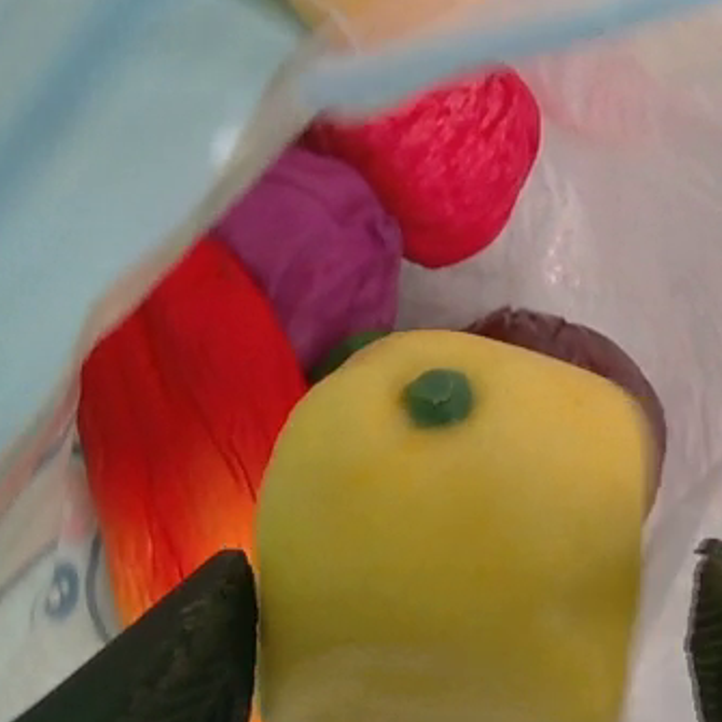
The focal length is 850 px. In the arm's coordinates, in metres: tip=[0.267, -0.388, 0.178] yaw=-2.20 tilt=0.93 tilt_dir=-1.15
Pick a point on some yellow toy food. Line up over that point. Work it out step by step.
Yellow toy food: at (451, 578)
Where the gripper would land: (476, 592)
Error right in the picture ~ -0.003 m
Error up in the picture ~ 0.001 m
Picture right, in the arm's axes = (cos(yaw), sin(yaw)) = (cos(-2.20), sin(-2.20)) = (-0.589, -0.808)
Picture up, in the arm's axes = (-sin(yaw), cos(yaw)) = (0.808, -0.589)
Move = error right * picture right + error up * picture up = -0.003 * (-0.589, -0.808) + 0.001 * (0.808, -0.589) = (0.003, 0.002) m
New position = tip + move = (0.267, -0.388) + (0.003, 0.002) = (0.270, -0.386) m
Length of the move = sqrt(0.003**2 + 0.002**2) = 0.004 m
Already lined up (within 0.02 m)? 0.004 < 0.02, so yes
